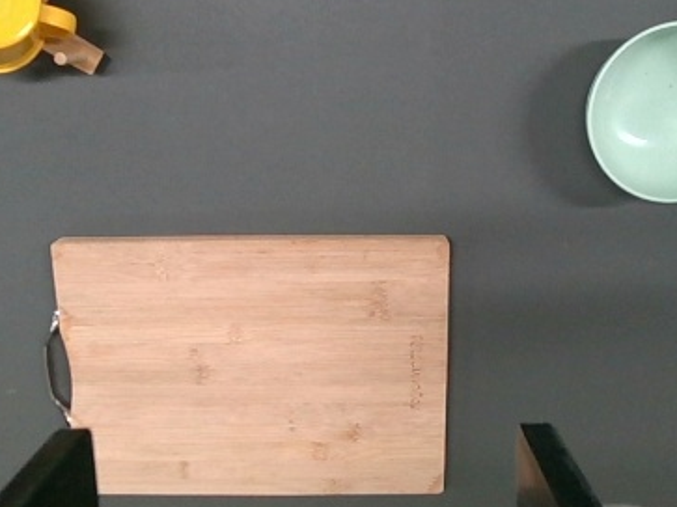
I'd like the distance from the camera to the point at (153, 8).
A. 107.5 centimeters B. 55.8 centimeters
B. 55.8 centimeters
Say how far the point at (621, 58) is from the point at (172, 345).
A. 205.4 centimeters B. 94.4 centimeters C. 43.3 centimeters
C. 43.3 centimeters
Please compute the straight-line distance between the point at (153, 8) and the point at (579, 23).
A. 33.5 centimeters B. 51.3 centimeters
A. 33.5 centimeters
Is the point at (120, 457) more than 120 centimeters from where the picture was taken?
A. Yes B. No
B. No
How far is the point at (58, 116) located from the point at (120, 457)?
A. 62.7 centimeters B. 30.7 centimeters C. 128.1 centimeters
B. 30.7 centimeters
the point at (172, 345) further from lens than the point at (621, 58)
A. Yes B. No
A. Yes
